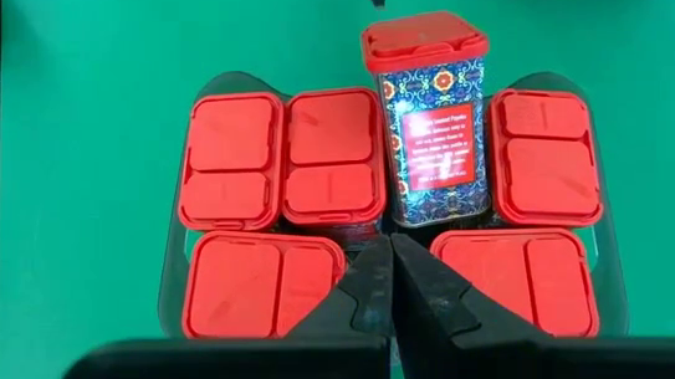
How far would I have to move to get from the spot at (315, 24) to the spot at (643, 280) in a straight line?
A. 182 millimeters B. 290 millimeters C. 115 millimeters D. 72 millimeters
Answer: B
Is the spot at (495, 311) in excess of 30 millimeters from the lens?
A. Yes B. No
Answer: A
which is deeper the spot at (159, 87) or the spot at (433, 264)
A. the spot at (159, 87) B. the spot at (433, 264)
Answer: A
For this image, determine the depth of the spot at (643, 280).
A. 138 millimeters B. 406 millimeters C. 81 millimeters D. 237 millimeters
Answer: D
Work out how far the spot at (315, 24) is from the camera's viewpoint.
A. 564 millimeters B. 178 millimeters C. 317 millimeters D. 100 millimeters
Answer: C
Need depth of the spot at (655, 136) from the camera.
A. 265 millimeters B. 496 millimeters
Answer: A
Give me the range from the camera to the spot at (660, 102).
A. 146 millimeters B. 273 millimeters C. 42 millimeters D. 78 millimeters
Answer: B
